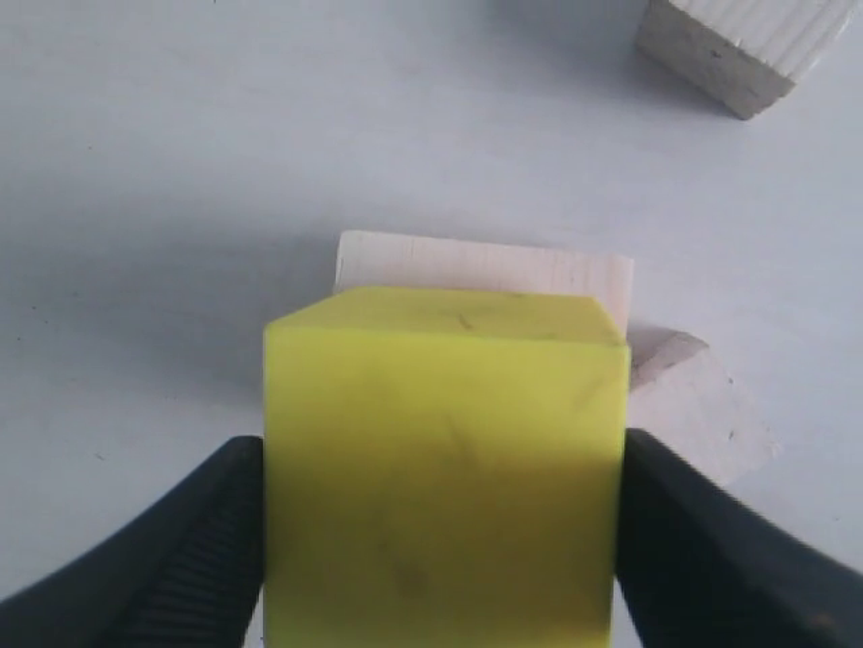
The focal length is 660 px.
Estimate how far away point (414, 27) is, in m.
0.253
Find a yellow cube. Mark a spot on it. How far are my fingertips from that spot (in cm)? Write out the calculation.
Where the fingertips would meet: at (438, 485), depth ≈ 12.0 cm
Yellow cube: at (445, 438), depth ≈ 9.9 cm
Ahead = object depth - fingertip depth = 9.9 - 12.0 = -2.1 cm
Right of the fingertips ≈ 0.1 cm
Down from the fingertips ≈ -1.3 cm
Distance = √(ahead² + right² + down²) = √((-2.1)² + 0.1² + (-1.3)²) = 2.5 cm
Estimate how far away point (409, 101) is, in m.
0.255
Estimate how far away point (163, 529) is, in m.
0.082
